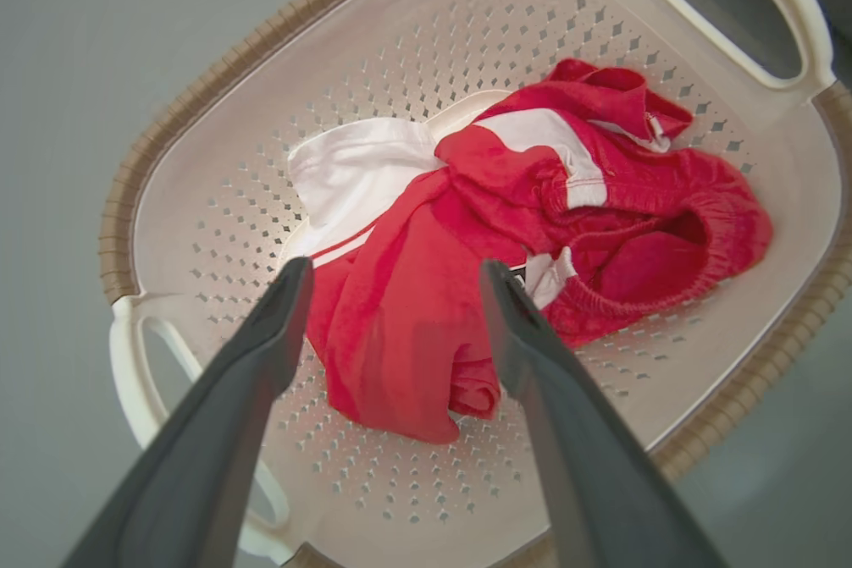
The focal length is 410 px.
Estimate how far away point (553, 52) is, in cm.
26.1
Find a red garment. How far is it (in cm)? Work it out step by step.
Pixel: (639, 223)
Edge pixels: (322, 359), (682, 149)
Size in pixels = sqrt((682 - 322)**2 + (359 - 149)**2) = 417 px
Physical size ~ 24.5 cm
Depth = focal length * physical size / size in pixels = 410 * 24.5 / 417 = 24.1 cm
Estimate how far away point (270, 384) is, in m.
0.08
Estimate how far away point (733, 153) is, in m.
0.21
